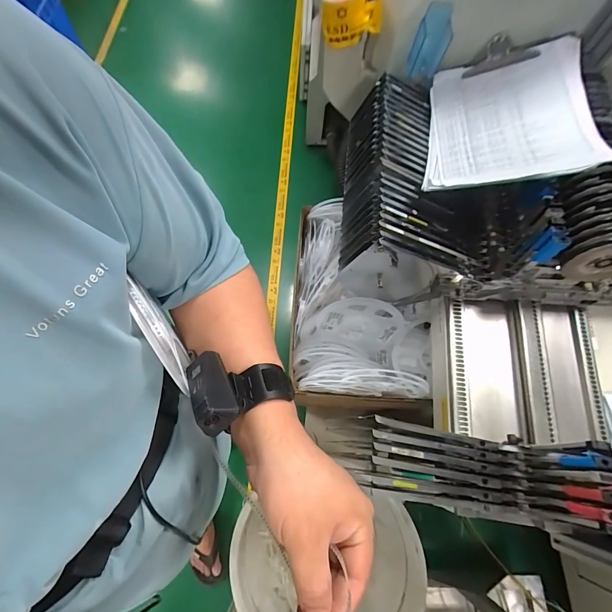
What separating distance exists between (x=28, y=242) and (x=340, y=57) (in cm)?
77.9

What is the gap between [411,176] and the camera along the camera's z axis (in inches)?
24.79

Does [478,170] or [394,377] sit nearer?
[478,170]

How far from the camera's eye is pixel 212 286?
327 millimetres

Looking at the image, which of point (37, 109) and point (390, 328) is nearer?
point (37, 109)

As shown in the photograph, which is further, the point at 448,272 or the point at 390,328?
the point at 390,328

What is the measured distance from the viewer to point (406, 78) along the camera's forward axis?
2.246 feet

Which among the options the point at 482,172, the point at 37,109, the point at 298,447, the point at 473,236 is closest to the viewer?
the point at 37,109

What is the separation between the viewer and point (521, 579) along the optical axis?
1111 millimetres

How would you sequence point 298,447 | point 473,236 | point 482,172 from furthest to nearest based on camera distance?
point 473,236
point 482,172
point 298,447

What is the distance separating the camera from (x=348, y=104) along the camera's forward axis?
0.789 meters

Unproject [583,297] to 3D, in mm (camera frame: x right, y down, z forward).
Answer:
(492, -15, 655)

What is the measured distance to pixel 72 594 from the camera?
0.241 meters

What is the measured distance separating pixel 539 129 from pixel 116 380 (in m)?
0.704

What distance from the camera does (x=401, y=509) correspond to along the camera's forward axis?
0.839m

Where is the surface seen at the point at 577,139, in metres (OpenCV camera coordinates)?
(0.387, -0.240, 0.527)

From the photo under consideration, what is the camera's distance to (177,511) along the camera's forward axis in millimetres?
296

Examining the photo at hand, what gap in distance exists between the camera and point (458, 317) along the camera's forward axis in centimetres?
66.4

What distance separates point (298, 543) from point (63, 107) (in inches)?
11.55

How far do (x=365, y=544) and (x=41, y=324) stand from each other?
0.835 feet

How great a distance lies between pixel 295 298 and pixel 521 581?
3.725ft

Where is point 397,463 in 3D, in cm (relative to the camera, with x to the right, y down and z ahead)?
(11.4, 20.1, 44.3)

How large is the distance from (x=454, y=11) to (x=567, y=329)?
59.3 centimetres
